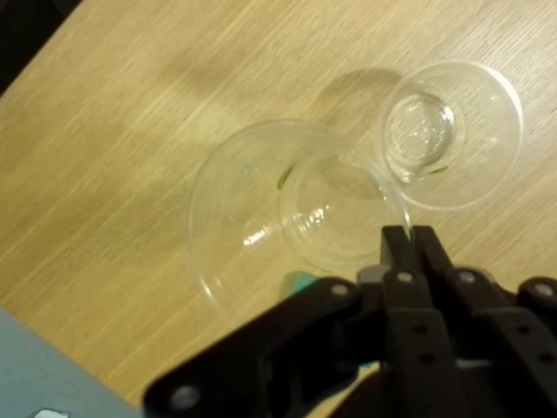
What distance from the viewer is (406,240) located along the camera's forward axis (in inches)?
5.90

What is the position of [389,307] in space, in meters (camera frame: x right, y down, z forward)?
(0.026, 0.023, 0.107)

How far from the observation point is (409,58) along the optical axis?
34.5 centimetres

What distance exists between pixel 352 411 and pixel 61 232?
13.88 inches

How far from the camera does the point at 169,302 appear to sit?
398mm

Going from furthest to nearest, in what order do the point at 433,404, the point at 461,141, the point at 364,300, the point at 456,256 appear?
the point at 456,256
the point at 461,141
the point at 364,300
the point at 433,404

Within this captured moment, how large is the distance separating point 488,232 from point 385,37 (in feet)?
0.593

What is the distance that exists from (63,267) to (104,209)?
0.060 metres

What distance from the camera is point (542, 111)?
35.3cm

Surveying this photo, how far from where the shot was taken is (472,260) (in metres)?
0.384

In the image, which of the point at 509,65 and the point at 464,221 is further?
the point at 464,221

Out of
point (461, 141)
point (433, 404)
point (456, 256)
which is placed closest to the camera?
point (433, 404)

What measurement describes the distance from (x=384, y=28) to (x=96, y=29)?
0.207 metres

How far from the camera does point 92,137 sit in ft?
1.194

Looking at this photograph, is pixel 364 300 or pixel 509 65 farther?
pixel 509 65

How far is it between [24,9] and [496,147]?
102.7cm

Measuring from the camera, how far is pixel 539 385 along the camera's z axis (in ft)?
0.248

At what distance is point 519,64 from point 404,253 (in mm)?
281

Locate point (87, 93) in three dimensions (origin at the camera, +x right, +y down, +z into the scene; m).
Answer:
(-0.138, -0.084, 0.355)

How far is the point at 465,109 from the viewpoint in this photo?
35.4 centimetres

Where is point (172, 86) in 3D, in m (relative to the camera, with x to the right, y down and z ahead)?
(-0.078, -0.091, 0.353)

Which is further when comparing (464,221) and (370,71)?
(464,221)

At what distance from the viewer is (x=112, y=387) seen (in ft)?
1.365
